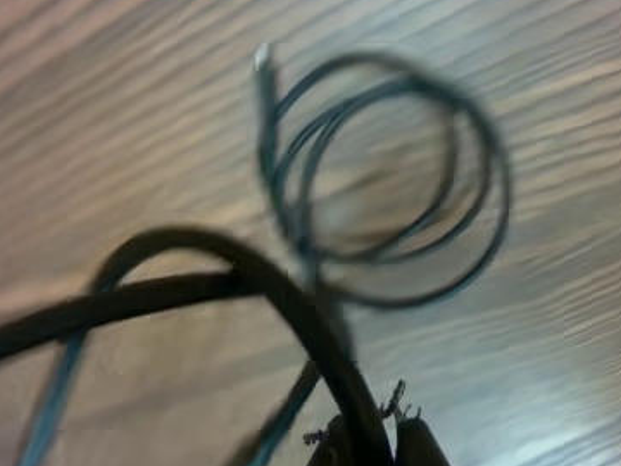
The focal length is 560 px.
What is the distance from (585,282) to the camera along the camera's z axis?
0.800 ft

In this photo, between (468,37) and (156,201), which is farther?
(156,201)

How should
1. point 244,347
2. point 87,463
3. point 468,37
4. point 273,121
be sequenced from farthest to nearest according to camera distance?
1. point 87,463
2. point 244,347
3. point 273,121
4. point 468,37

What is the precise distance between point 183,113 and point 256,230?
61 mm

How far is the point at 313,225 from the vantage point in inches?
10.28

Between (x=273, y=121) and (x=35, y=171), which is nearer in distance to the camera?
(x=273, y=121)

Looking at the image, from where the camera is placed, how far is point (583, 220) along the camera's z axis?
23.9 centimetres

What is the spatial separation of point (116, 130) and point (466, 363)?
0.640 ft

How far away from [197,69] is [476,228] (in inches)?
5.65

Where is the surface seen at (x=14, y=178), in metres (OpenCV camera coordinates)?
(-0.135, -0.025, 0.281)

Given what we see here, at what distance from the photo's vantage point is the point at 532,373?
25.6 centimetres

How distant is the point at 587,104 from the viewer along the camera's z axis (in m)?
0.230

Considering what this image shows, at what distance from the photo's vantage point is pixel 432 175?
9.75 inches

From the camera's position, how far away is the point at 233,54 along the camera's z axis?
25.3cm

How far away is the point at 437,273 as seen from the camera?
0.255 metres

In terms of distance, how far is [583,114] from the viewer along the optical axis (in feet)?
0.759

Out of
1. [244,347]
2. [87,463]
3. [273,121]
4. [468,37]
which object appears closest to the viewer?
[468,37]

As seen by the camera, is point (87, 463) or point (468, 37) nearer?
point (468, 37)

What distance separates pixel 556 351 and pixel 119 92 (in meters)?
0.234

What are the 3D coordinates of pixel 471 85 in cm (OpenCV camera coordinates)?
(7.1, -6.5, 23.8)

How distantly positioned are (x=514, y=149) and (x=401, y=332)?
0.328 ft

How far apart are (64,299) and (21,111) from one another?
3.51 inches

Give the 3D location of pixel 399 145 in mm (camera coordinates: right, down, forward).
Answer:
(40, -39, 248)
